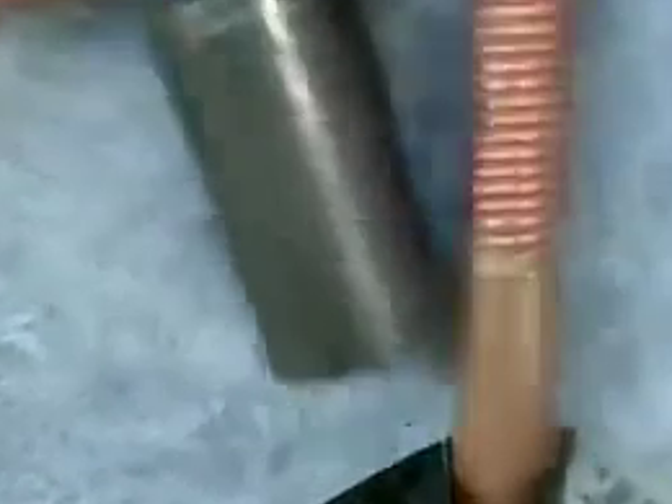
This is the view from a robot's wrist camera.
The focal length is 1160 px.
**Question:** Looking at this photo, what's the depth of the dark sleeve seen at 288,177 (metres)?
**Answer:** 0.095

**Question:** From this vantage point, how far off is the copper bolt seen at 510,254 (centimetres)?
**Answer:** 10.1

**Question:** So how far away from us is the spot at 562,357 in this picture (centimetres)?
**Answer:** 11.1

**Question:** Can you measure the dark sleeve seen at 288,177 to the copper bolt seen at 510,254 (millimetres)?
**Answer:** 21

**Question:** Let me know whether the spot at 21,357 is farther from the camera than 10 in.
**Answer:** no

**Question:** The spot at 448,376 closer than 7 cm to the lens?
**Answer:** no

